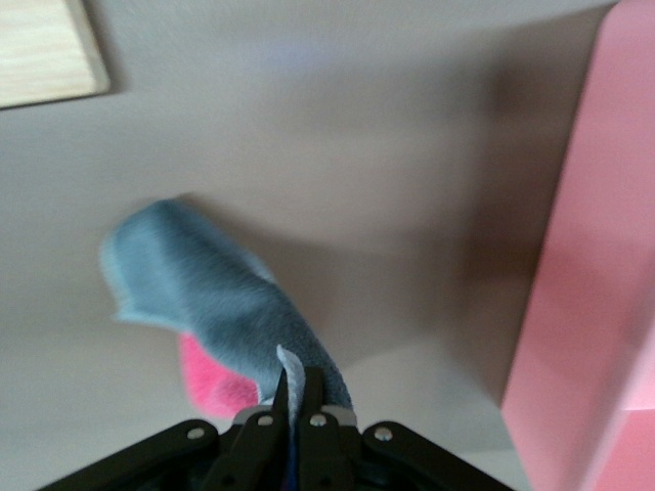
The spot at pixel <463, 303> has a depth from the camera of 279 mm.
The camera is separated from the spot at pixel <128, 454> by 101 mm.
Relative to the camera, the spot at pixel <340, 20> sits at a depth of 197 mm.
